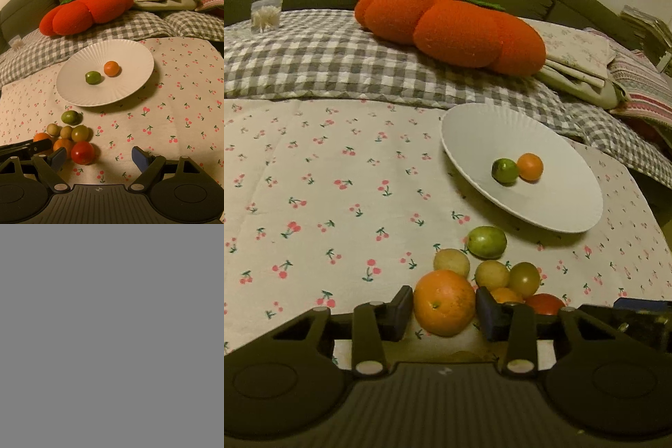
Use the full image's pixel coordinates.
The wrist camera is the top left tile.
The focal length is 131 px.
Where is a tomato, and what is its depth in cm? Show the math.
Position in the image: (82, 152)
Endpoints: (70, 153), (95, 153)
Span in pixels = 95 - 70 = 25 px
Physical span ~ 3.8 cm
Distance = focal length * physical span / span in pixels = 131 * 3.8 / 25 = 19.9 cm
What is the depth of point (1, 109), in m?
0.40
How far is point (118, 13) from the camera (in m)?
0.29
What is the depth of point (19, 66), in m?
0.42
